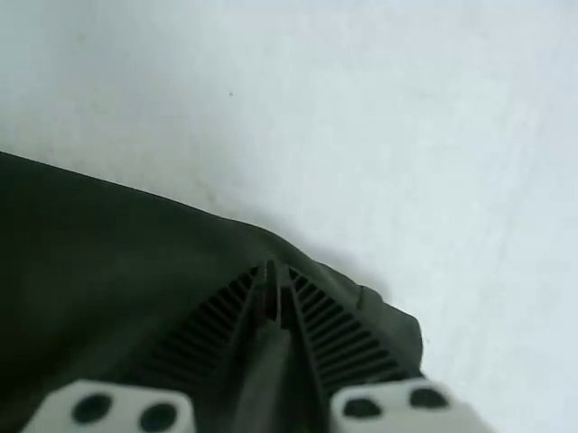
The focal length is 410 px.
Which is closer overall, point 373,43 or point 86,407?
point 86,407

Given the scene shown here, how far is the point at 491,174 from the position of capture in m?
0.17

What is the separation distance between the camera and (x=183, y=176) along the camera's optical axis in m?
0.16

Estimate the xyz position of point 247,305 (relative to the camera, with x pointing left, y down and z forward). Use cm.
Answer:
(1.4, 2.4, 11.0)

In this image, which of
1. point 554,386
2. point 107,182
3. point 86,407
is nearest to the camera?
point 86,407

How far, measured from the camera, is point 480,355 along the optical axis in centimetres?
17.7

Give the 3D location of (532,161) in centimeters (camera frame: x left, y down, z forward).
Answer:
(-9.7, -2.3, 17.0)

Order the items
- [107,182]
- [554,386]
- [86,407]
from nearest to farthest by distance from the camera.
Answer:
1. [86,407]
2. [107,182]
3. [554,386]

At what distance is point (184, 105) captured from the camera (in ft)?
0.51

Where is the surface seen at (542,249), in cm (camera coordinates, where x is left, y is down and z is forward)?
(-10.4, 1.4, 17.4)

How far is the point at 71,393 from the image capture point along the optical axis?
0.07 m

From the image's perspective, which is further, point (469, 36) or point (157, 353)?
point (469, 36)

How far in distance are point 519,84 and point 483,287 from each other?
85 mm

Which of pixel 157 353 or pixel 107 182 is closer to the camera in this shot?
pixel 157 353

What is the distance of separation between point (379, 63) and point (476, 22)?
1.67 inches

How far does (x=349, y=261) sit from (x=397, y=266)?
0.068 ft

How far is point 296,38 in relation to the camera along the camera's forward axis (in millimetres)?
158

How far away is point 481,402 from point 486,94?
0.13 m

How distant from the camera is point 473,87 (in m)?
0.17

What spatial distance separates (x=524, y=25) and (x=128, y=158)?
0.17m

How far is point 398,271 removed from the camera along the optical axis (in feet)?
0.56

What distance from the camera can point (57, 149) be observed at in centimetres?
15.4

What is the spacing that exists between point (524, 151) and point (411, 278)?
7.0cm
